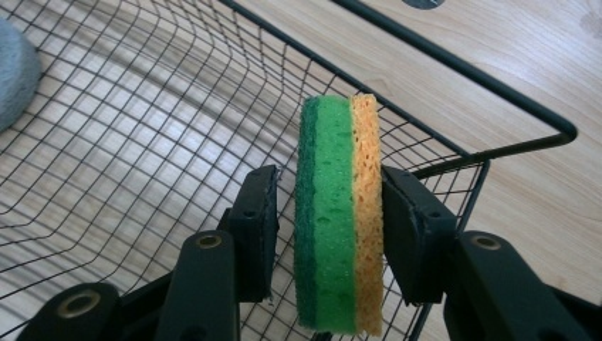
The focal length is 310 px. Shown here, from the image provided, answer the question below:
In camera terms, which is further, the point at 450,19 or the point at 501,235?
the point at 450,19

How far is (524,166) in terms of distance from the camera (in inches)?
8.75

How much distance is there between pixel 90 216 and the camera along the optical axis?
175mm

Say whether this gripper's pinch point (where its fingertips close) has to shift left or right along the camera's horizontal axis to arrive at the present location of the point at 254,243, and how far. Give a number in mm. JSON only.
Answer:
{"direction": "left", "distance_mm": 20}

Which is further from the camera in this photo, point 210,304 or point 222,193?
point 222,193

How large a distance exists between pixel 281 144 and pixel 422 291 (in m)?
0.139

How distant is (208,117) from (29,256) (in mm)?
124

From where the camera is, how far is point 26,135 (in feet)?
0.586

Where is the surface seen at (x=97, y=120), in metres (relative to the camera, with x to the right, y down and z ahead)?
(-0.123, -0.030, 0.186)

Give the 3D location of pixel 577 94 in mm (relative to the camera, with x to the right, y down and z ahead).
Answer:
(218, -60, 242)

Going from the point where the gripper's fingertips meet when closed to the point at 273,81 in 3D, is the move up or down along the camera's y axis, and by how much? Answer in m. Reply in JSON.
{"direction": "up", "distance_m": 0.066}

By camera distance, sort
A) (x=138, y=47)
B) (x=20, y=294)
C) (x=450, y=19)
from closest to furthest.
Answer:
(x=20, y=294) < (x=138, y=47) < (x=450, y=19)

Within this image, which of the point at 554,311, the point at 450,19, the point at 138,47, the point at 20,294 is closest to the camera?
the point at 554,311

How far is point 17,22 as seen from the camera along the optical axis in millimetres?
190

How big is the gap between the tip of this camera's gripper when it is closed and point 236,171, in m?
0.094

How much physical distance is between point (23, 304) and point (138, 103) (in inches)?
4.96

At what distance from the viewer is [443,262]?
0.237 feet

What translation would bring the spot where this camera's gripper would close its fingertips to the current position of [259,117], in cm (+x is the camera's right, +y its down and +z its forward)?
(-3.6, -4.1, 8.8)

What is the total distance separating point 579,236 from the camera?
0.217 meters

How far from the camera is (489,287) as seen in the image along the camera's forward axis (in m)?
0.055

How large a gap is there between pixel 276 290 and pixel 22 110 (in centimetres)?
18.1

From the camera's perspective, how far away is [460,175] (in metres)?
0.214

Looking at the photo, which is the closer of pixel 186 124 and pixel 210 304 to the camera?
pixel 210 304

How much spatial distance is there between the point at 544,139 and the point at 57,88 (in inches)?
9.68

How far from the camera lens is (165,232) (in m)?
0.180

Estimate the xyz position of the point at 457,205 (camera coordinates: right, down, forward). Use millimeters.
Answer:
(107, 24, 209)

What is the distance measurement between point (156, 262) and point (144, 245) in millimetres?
12
